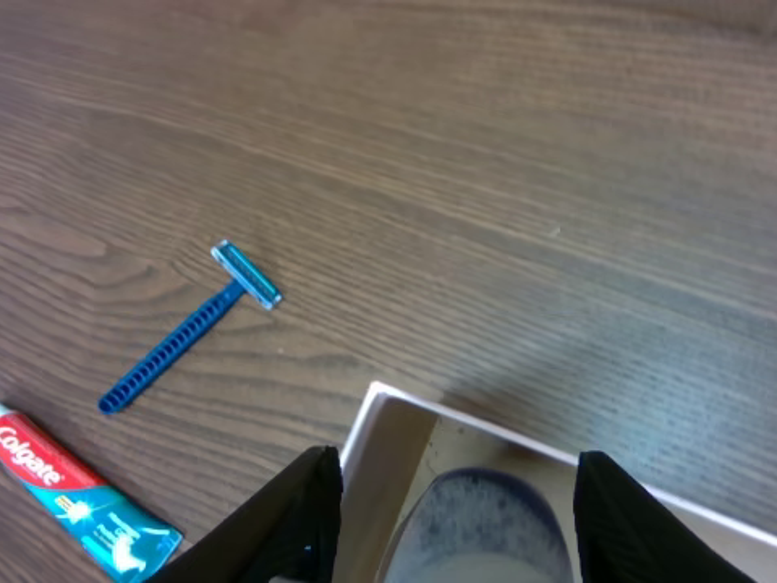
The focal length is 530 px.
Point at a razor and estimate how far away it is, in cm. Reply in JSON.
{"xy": [250, 282], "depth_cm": 28.8}
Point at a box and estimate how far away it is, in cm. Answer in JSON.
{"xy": [397, 442], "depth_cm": 20.1}
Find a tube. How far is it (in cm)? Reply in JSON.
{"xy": [127, 540], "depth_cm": 25.9}
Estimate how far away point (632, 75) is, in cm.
30.3
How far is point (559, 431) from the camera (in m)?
0.251
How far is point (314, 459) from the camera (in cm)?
8.7
